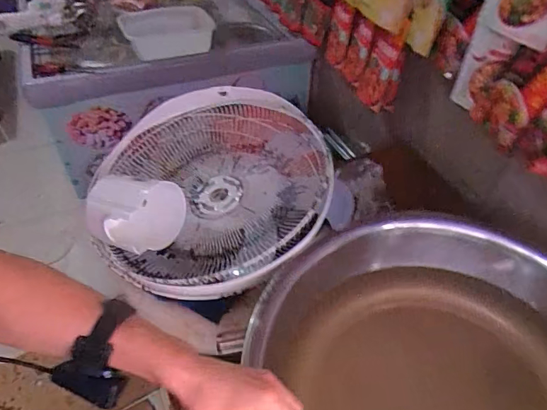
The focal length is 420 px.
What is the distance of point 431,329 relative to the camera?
2.446 ft

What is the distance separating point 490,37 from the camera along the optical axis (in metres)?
0.802

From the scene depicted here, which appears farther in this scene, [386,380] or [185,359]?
[386,380]

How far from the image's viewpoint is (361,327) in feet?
2.484

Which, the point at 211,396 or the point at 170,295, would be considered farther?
the point at 170,295

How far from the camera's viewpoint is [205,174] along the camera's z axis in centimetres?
84.5

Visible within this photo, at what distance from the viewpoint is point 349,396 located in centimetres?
70.3

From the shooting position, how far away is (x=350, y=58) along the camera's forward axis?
128.2 centimetres

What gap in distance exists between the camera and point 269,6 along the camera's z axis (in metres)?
1.694

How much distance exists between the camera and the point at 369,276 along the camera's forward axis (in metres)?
0.780

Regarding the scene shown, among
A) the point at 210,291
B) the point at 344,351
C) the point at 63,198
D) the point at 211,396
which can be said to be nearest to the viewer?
the point at 211,396

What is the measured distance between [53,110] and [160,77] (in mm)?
357

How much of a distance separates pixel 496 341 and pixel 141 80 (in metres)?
1.312

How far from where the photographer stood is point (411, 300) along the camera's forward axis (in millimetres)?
765

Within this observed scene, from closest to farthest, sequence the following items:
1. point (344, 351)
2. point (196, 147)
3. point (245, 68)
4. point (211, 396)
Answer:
point (211, 396), point (344, 351), point (196, 147), point (245, 68)

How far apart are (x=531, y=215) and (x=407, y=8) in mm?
552

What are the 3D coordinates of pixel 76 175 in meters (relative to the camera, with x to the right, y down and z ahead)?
(-0.693, -0.103, 1.503)

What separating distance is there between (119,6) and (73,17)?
22.9 centimetres

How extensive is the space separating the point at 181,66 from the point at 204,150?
26.47 inches

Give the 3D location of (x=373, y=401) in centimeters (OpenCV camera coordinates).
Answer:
(17.0, 33.5, 70.0)

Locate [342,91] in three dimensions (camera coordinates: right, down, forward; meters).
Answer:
(0.229, -0.374, 1.357)

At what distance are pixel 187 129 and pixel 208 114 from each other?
0.182ft

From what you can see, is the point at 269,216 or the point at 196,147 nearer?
the point at 269,216
